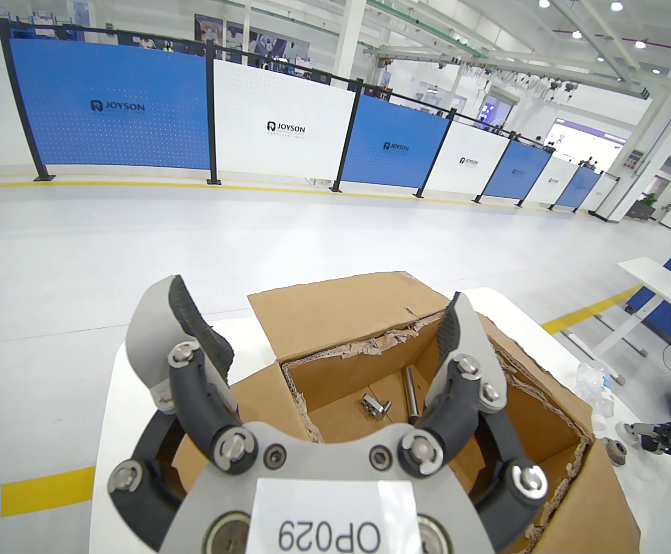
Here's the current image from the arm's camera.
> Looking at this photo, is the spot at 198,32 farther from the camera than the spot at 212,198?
yes
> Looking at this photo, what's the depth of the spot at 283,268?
1.68 m
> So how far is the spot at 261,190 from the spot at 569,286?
3.52 m
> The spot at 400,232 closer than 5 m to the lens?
yes
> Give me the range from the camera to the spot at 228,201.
2.29 m
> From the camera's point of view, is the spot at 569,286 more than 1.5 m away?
yes
